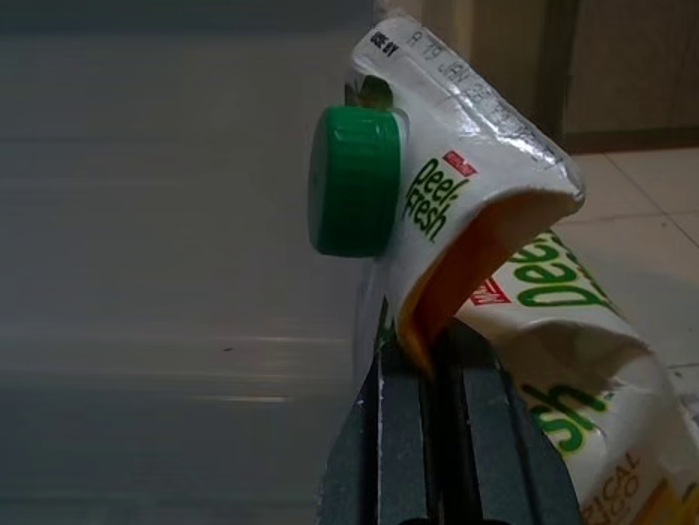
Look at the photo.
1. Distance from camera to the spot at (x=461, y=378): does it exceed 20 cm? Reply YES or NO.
NO
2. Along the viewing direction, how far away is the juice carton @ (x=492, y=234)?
Around 8.3 cm.
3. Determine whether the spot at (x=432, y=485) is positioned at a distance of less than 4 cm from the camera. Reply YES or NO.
NO
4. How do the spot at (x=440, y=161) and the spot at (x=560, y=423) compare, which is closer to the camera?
The spot at (x=440, y=161) is nearer.
